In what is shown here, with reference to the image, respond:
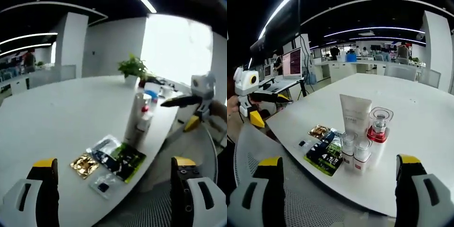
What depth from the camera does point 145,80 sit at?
108.7 cm

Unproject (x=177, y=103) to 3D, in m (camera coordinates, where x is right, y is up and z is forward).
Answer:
(0.212, 0.034, 0.285)

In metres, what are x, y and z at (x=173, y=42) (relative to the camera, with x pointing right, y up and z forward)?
(1.384, 1.648, 1.582)

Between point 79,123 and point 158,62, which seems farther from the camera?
point 158,62

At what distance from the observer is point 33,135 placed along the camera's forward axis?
0.971 ft

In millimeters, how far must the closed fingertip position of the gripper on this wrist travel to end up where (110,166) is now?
160

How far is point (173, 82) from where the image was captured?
1.697 meters

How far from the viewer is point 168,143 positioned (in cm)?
36.9

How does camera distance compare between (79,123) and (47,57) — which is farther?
(47,57)

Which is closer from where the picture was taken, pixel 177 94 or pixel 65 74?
pixel 177 94

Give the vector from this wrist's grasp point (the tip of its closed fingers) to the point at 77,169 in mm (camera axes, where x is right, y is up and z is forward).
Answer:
(-91, -97, 106)

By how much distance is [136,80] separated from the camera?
106.2 centimetres

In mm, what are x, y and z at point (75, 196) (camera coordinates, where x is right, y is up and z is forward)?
(-89, -193, 159)

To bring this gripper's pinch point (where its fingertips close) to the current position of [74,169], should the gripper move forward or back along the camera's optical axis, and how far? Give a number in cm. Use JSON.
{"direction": "forward", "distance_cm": 10.4}

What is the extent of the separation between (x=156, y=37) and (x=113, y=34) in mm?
1256

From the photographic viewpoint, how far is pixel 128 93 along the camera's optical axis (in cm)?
84.0

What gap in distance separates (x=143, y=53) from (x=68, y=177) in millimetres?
2692

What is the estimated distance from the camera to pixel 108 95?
0.741 metres

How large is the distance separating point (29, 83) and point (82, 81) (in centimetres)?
67.2

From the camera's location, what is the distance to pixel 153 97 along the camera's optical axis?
2.415ft

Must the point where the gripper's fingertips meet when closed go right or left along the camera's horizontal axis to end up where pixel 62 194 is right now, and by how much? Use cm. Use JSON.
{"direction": "left", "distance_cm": 11.4}

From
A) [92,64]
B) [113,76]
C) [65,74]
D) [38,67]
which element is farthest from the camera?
[38,67]

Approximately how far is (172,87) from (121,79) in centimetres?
74.2

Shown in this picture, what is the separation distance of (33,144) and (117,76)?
1605 mm

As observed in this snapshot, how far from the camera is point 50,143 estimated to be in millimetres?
287

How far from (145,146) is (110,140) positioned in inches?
5.15

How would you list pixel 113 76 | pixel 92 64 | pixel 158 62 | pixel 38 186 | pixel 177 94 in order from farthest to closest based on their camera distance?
pixel 92 64, pixel 158 62, pixel 113 76, pixel 177 94, pixel 38 186
